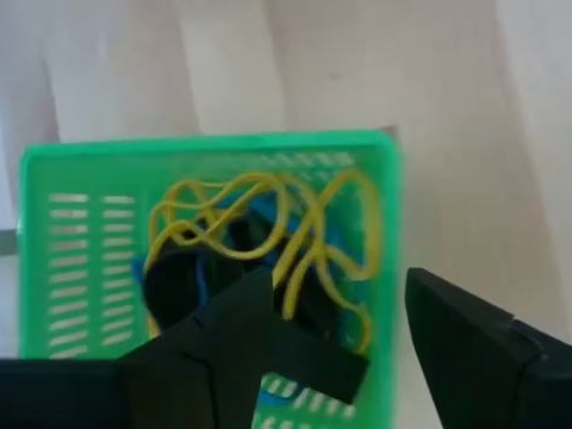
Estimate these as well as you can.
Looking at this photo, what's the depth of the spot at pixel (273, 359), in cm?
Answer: approximately 14.0 centimeters
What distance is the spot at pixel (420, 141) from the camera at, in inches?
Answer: approximately 6.3 inches
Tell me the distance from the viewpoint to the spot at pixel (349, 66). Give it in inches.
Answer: approximately 6.7 inches
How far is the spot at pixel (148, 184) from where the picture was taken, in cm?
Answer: approximately 19.4 centimeters
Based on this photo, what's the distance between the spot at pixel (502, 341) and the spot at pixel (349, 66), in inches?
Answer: approximately 5.4 inches
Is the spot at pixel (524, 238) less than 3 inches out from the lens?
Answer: nope
